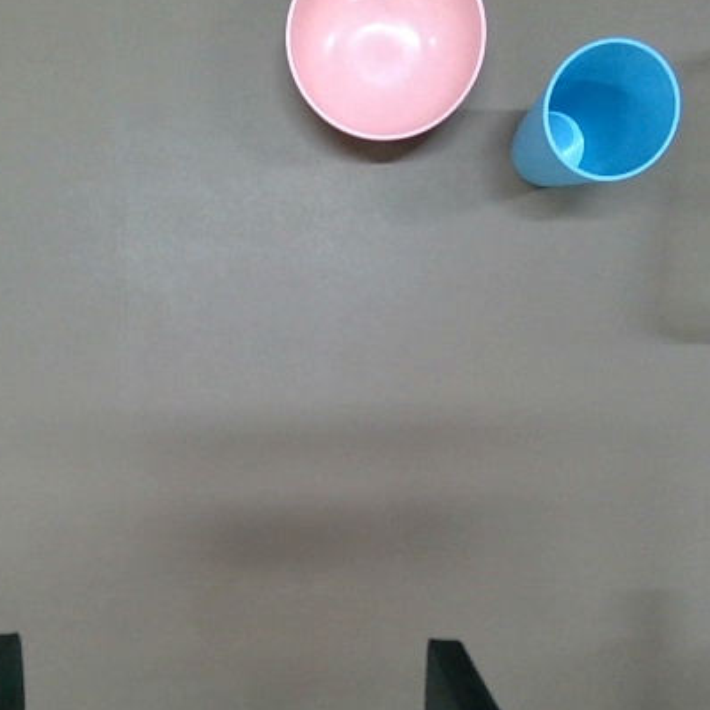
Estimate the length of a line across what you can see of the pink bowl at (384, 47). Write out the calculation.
Real size ≈ 13.4 cm
Opposite edges: (288, 57), (481, 57)
Size in pixels = 481 − 288 = 193 px
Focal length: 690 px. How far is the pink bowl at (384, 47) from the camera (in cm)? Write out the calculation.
Distance from the camera = focal length × real size / size in pixels = 690 × 13.4 / 193 = 47.9 cm
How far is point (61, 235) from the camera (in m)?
0.537
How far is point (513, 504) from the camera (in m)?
0.562
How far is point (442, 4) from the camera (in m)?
0.482
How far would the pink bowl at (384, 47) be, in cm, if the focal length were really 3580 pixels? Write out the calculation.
Distance from the camera = focal length × real size / size in pixels = 3580 × 13.4 / 193 = 248.6 cm
